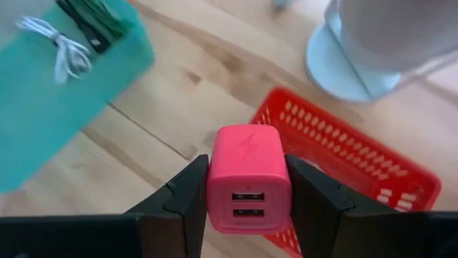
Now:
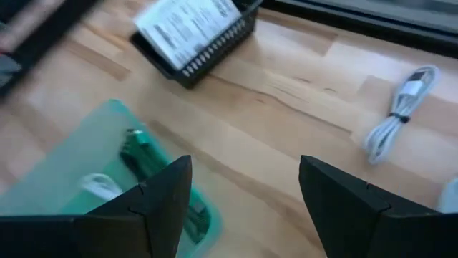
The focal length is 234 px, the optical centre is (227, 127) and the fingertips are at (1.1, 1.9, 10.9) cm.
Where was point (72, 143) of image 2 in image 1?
out of view
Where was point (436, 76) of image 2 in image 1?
out of view
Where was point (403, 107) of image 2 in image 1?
out of view
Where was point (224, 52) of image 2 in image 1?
out of view
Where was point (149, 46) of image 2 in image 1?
out of view
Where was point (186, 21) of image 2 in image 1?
out of view
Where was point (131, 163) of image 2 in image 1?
[72, 11]
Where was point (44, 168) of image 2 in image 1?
out of view
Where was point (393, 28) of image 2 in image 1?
out of view
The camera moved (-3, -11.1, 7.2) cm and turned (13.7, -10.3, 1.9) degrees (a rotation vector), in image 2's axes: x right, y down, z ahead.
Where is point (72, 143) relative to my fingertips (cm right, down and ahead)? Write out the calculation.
Same point in image 1: out of view, so can't triangulate
Depth by eye ≈ 25.4 cm
Right of the camera ≈ -17.0 cm
Down from the camera ≈ 1.8 cm
Offset = (right, down, depth) - fingertips = (-17.0, 1.8, 25.4) - (1.1, 1.9, 10.9) = (-18.1, -0.1, 14.5) cm
Between the fingers? no
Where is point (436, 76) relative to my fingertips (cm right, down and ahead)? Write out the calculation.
Same point in image 1: out of view, so can't triangulate
Depth by eye ≈ 22.3 cm
Right of the camera ≈ 20.2 cm
Down from the camera ≈ -4.9 cm
Offset = (right, down, depth) - fingertips = (20.2, -4.9, 22.3) - (1.1, 1.9, 10.9) = (19.1, -6.8, 11.4) cm
Between the fingers? no
